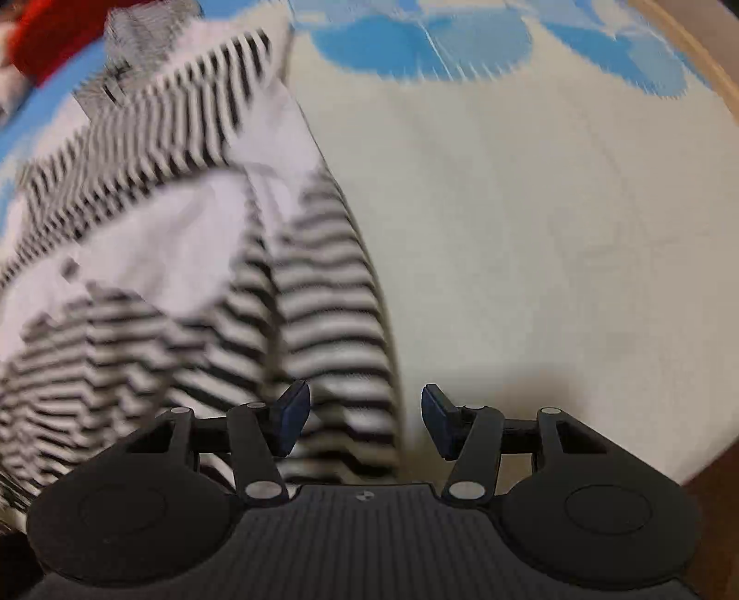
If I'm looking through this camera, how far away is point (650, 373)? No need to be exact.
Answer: 7 inches.
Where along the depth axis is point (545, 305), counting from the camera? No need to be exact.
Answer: 8 inches.
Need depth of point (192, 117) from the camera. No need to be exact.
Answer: 10 inches.
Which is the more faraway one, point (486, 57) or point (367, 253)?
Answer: Point (486, 57).
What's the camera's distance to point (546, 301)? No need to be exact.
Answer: 8 inches.
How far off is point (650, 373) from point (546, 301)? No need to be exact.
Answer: 4 inches.
